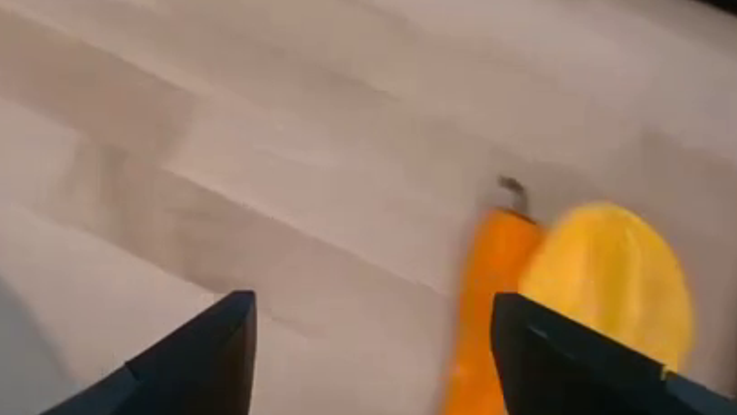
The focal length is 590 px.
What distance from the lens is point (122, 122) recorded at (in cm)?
30.8

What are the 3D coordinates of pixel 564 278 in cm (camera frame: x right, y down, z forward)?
(8.2, 3.0, 25.3)

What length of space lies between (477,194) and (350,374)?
0.379ft

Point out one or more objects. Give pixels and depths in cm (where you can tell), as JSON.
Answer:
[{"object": "yellow-orange fruit", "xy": [616, 290], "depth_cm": 24.9}, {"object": "orange pepper", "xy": [484, 341]}]

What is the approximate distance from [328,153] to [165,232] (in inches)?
3.76

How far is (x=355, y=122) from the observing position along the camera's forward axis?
32.3cm

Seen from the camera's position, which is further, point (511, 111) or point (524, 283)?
point (511, 111)

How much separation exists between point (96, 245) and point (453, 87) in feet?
0.695

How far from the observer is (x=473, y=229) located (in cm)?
31.0

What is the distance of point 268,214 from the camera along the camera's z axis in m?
0.301

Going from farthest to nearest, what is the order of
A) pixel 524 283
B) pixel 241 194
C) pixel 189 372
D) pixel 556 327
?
1. pixel 241 194
2. pixel 524 283
3. pixel 556 327
4. pixel 189 372

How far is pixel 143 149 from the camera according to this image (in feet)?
1.000

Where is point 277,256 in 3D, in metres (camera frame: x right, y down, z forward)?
(-0.047, 0.025, 0.294)

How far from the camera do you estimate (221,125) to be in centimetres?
31.4

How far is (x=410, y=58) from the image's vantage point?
34.0 cm

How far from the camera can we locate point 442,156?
0.321 meters

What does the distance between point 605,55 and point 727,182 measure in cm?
9.8

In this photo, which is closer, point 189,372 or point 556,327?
point 189,372
